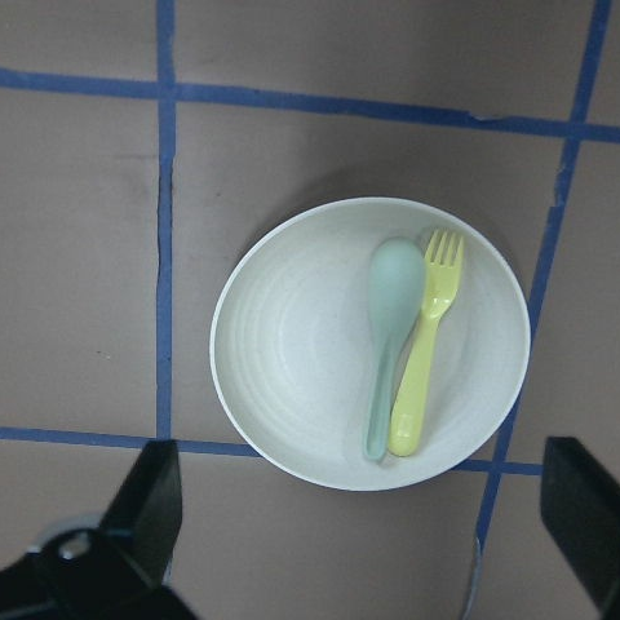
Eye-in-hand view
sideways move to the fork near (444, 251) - right 6.2 cm
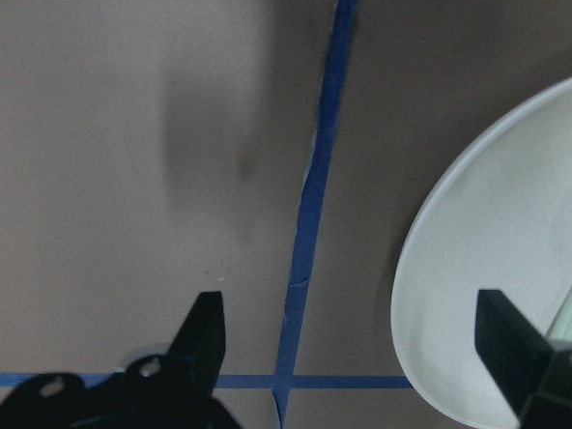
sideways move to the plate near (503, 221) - right 7.7 cm
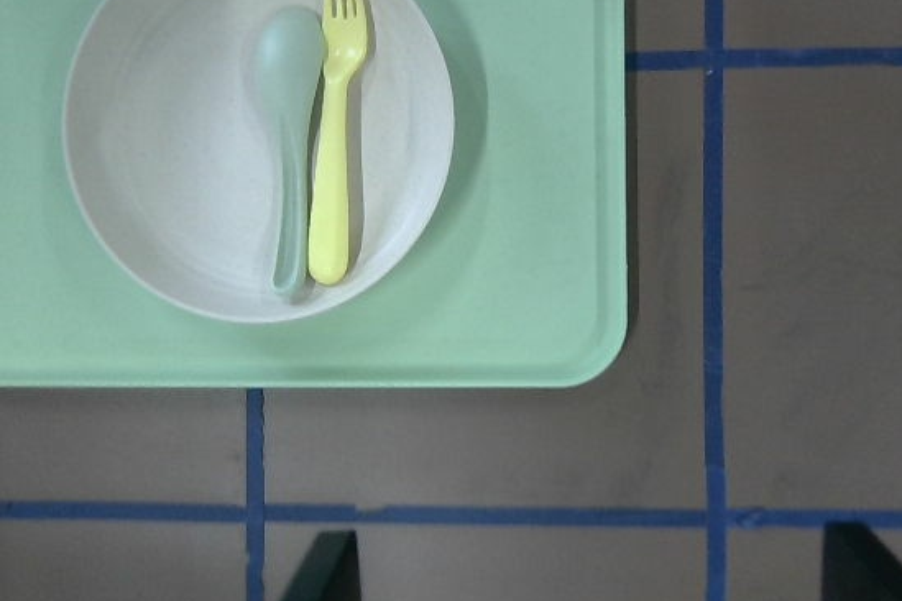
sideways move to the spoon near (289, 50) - left 14.1 cm
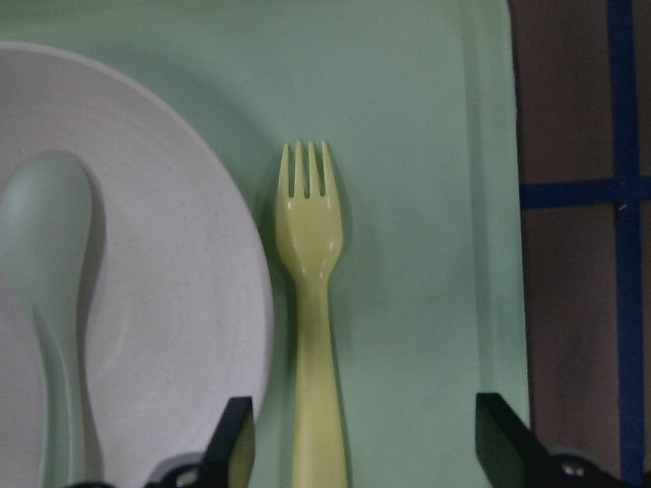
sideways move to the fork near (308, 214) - left 2.0 cm
